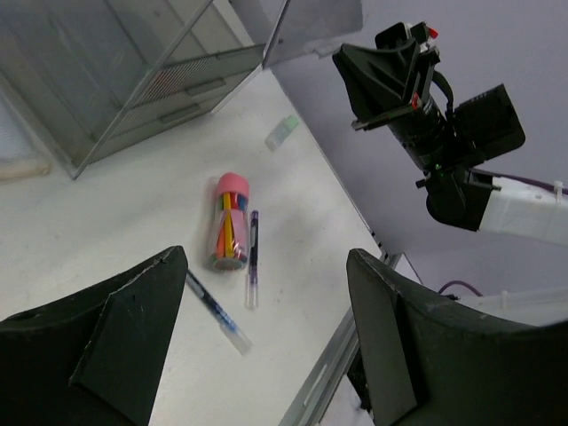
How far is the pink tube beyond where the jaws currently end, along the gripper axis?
The approach depth from the fingertips to the pink tube is about 0.173 m.
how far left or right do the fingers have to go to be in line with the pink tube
The horizontal offset in the image from the tool tip to the pink tube is 0.051 m left.
